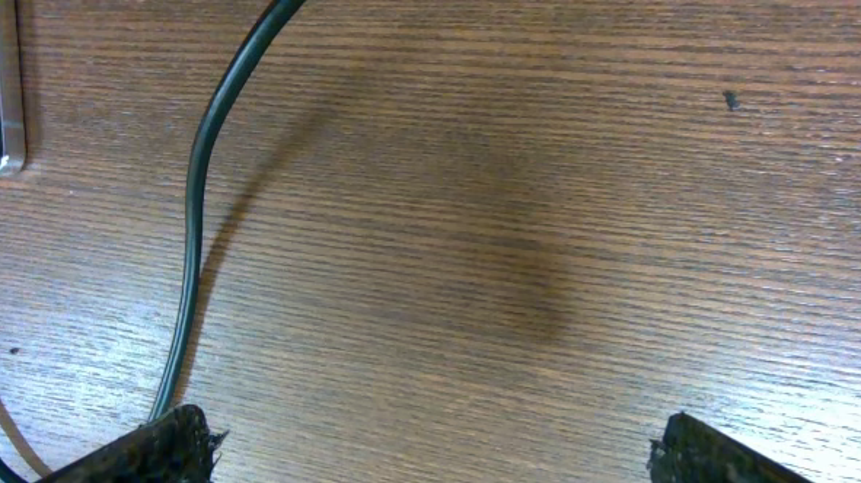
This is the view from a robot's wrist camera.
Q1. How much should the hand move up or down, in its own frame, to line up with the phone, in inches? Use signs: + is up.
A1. 2.6

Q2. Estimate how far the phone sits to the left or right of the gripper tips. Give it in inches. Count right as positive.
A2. -5.7

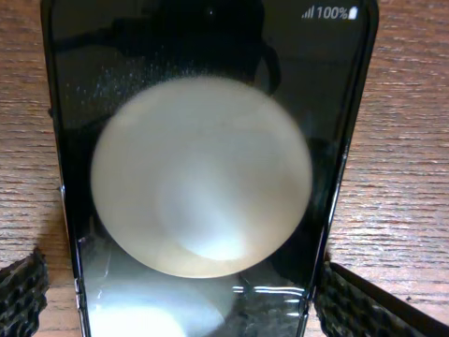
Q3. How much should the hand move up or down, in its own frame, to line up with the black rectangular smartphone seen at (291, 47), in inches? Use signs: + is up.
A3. 2.6

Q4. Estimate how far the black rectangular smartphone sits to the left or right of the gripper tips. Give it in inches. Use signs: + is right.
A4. 1.0

